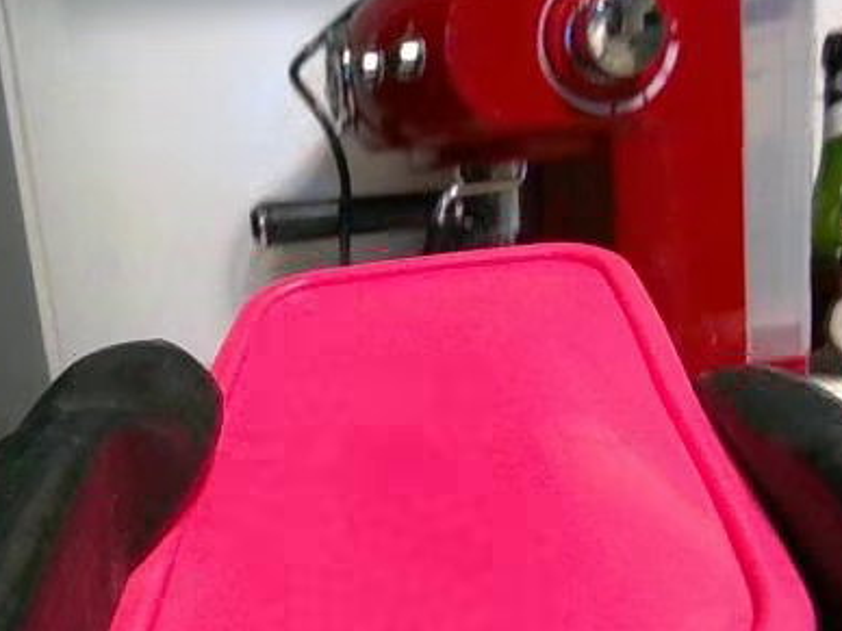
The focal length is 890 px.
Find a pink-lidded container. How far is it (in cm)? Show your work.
Pixel: (471, 590)
Edges: (160, 547), (778, 540)
Size in pixels = sqrt((778 - 160)^2 + (547 - 540)^2) = 618 px
Actual size ≈ 5.6 cm
Depth = focal length * actual size / size in pixels = 890 * 5.6 / 618 = 8.1 cm
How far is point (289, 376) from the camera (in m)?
0.12
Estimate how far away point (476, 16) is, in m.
0.43
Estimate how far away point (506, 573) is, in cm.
7.7
